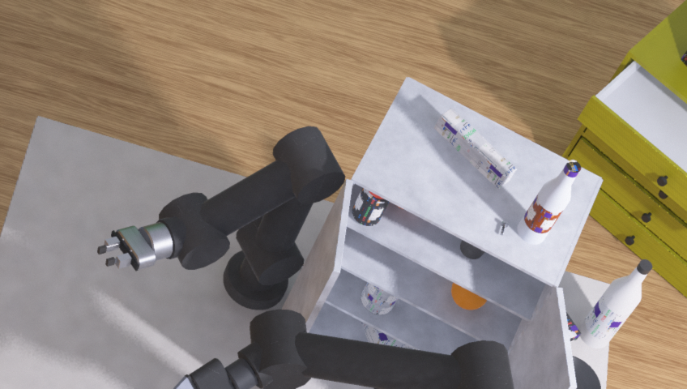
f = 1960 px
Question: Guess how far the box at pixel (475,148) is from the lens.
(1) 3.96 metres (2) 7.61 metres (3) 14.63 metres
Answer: (1)

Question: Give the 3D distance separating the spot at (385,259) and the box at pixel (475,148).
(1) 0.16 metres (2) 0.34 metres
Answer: (2)

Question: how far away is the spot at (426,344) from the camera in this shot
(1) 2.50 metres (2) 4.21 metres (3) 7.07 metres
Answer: (2)

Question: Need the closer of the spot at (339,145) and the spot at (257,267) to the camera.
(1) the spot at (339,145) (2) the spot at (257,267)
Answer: (2)

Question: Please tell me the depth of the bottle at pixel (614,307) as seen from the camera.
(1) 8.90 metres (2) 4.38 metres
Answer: (2)

